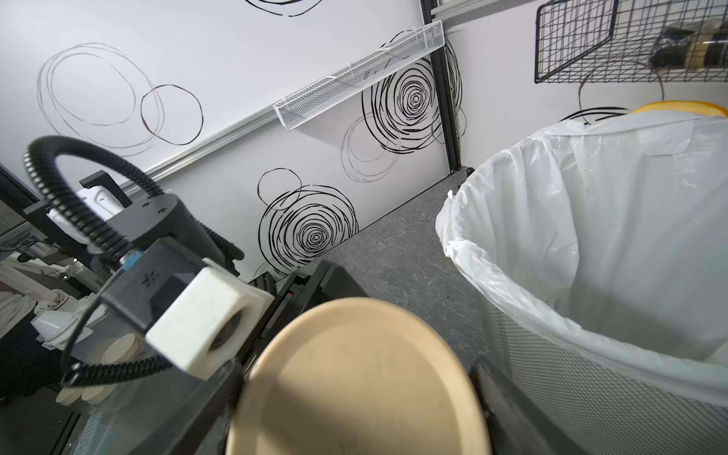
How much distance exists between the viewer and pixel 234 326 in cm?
10.5

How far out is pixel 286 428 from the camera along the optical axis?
82 mm

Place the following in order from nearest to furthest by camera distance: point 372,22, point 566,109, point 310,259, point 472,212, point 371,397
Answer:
1. point 371,397
2. point 472,212
3. point 566,109
4. point 372,22
5. point 310,259

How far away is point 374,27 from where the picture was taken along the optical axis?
0.654 metres

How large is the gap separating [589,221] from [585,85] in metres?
0.339

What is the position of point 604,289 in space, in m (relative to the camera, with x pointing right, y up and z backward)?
(0.314, -0.074, -0.321)

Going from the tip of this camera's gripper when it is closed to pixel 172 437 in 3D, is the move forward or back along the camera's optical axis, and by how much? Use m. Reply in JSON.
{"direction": "back", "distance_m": 0.035}

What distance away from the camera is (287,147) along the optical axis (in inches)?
27.33

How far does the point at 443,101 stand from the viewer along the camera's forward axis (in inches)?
31.20

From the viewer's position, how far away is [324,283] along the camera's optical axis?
16.3 centimetres

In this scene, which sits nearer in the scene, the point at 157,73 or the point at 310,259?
the point at 157,73

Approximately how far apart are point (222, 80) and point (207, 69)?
32 mm

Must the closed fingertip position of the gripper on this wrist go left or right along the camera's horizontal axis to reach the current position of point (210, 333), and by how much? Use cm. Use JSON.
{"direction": "left", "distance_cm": 5.4}

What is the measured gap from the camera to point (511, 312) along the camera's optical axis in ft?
0.557

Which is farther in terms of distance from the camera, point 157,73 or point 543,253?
point 157,73

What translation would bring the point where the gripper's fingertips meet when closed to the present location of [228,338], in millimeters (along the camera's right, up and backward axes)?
(-53, 8, -9)

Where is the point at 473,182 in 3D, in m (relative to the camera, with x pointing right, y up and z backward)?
(0.130, 0.045, -0.283)

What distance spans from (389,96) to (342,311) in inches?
29.91

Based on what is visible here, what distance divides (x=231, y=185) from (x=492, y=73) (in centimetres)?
72.2

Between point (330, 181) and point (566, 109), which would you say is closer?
point (566, 109)

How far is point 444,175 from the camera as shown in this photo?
0.924 meters

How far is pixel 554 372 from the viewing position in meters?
0.194

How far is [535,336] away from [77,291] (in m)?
1.620

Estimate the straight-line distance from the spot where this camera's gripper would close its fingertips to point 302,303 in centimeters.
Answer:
7.3

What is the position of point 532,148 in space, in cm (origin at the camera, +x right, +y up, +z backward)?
(20.6, 8.6, -29.7)

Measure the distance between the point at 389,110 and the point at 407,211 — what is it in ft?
0.942

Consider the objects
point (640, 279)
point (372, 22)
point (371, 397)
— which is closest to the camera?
point (371, 397)
